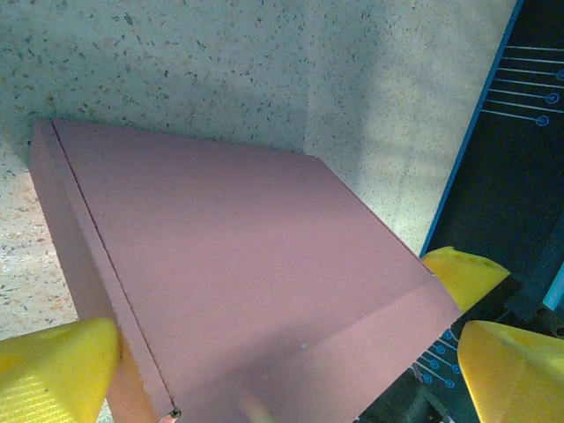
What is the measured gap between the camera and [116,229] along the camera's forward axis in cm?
11.9

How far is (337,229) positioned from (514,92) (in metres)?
0.584

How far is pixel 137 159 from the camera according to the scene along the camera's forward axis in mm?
154

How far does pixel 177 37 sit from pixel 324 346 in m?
0.166

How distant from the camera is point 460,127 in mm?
553

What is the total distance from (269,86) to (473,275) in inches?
7.59

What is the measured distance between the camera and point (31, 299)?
0.567ft

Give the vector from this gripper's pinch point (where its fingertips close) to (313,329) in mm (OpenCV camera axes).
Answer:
(11, 11, 38)

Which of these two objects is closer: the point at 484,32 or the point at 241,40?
the point at 241,40

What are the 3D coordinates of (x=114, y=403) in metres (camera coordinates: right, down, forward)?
(-0.050, 0.058, 0.102)

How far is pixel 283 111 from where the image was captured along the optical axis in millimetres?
253

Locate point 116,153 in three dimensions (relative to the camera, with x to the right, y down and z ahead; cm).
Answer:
(-7.2, -2.5, 14.9)

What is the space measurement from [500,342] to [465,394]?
735mm

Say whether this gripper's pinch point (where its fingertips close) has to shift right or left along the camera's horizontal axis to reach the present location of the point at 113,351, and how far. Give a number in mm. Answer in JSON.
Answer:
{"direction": "left", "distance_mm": 47}

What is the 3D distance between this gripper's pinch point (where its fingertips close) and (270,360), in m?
0.024

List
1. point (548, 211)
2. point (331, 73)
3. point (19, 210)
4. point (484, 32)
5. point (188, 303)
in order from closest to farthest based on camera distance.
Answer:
point (188, 303)
point (19, 210)
point (331, 73)
point (484, 32)
point (548, 211)

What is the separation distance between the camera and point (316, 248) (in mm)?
172

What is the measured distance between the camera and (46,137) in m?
0.133

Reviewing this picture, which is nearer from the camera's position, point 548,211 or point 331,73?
point 331,73

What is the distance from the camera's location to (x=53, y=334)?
7.8cm

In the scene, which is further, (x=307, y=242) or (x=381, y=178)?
(x=381, y=178)

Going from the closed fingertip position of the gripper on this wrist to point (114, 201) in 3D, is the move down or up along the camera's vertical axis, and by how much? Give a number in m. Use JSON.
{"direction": "up", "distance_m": 0.038}

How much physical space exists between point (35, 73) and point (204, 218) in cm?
9.2

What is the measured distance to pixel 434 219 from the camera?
2.179ft

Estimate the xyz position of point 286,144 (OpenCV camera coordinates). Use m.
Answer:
(0.004, -0.052, 0.269)

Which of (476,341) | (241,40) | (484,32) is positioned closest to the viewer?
(476,341)

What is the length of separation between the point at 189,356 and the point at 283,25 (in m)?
0.209
